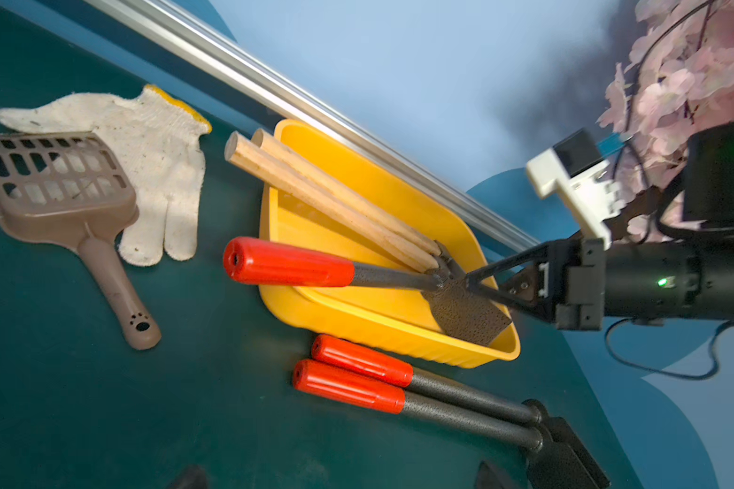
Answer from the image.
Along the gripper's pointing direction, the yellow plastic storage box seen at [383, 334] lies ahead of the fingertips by 7.8 in.
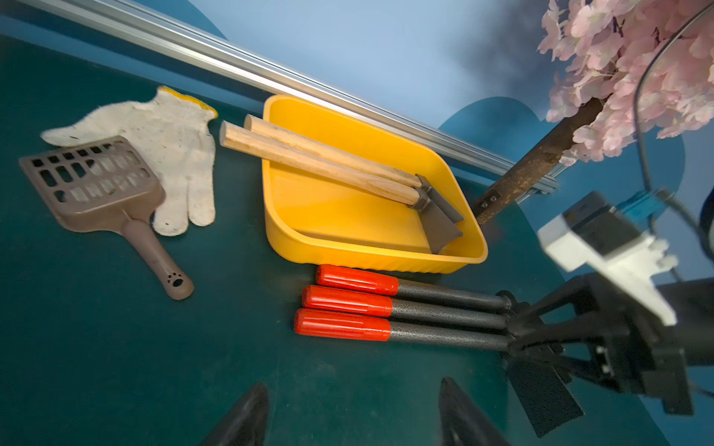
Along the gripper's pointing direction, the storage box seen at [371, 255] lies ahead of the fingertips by 7.8 in.
